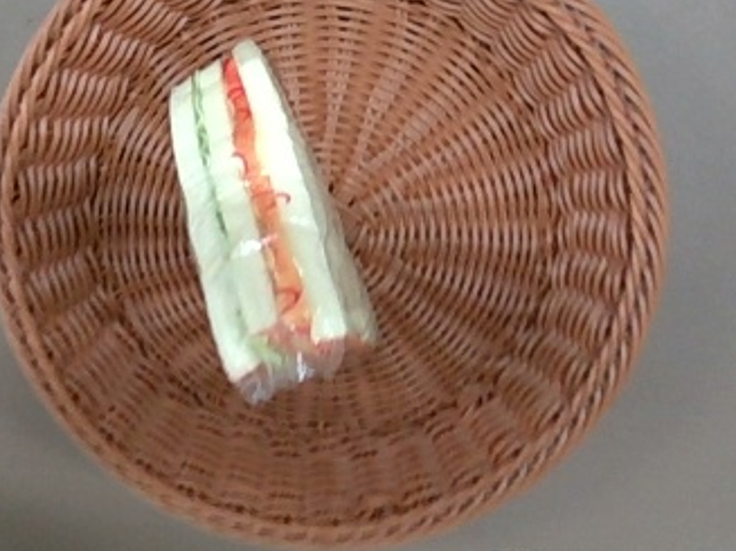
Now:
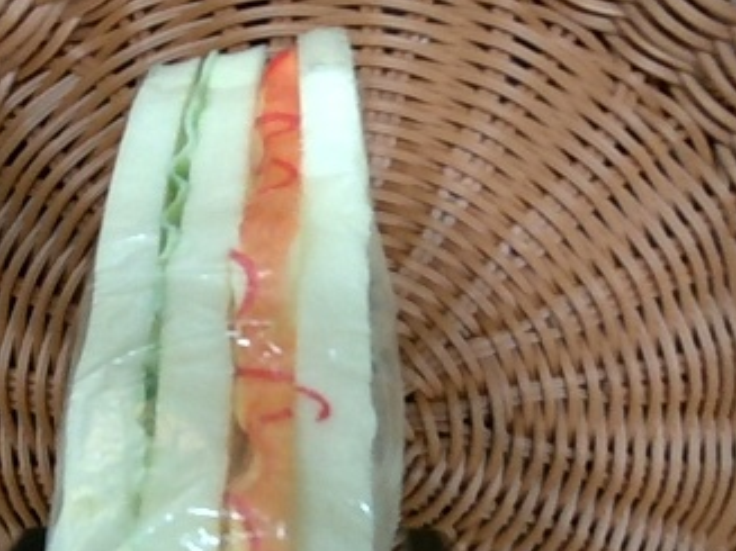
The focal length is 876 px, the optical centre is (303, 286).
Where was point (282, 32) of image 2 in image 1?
[225, 48]
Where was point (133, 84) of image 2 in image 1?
[165, 100]
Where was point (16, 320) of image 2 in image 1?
[151, 236]
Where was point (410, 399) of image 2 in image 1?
[352, 202]
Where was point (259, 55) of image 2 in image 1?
[218, 64]
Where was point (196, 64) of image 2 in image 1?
[191, 79]
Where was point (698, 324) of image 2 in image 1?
[482, 112]
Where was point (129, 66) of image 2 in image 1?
[160, 92]
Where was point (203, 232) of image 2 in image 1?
[219, 150]
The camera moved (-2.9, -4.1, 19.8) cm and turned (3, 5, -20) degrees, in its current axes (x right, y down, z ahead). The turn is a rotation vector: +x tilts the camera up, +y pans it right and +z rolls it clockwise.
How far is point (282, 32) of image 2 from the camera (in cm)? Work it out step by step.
Same point in image 1: (225, 48)
Lens distortion: small
With the camera's turn undone = (225, 48) rotated by (-3, -5, 20) degrees = (228, 69)
Shift in x = 228 - 282 = -54 px
Pixels from centre = 228 - 303 = -75 px
Depth = (focal length * move right - pixels from centre * move ahead) / shift = (876 * (-2.9) - (-75) * 19.8) / (-54) = (-2540.4 - (-1485)) / (-54) = -1055.4 / (-54) = 19.5 cm
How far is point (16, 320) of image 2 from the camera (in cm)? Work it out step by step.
Same point in image 1: (151, 236)
Lens distortion: small
With the camera's turn undone = (151, 236) rotated by (-3, -5, 20) degrees = (92, 218)
Shift in y = 218 - 320 = -102 px
Pixels from centre = 218 - 286 = -68 px
Depth = (focal length * move down - pixels from centre * move ahead) / shift = (876 * (-4.1) - (-68) * 19.8) / (-102) = (-3591.6 - (-1346.4)) / (-102) = -2245.2 / (-102) = 22.0 cm
